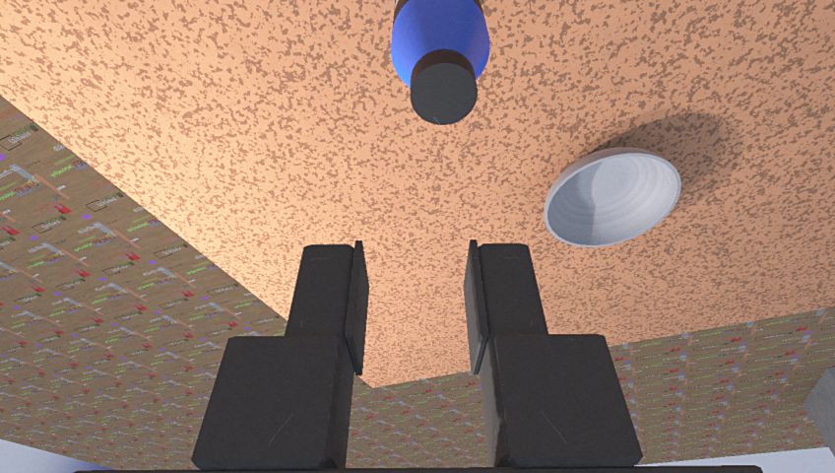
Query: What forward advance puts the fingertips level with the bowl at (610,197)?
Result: It's 22.6 cm.
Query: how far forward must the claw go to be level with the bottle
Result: Still 10.3 cm.
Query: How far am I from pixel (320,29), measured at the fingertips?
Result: Around 24.7 cm to pixel (320,29).
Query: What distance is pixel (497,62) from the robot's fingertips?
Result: It's 24.9 cm.
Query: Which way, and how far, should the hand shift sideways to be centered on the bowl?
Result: Probably 19.3 cm right.
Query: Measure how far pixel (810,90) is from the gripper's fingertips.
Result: That's about 40.0 cm.
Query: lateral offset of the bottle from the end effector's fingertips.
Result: I'd say 1.1 cm right.
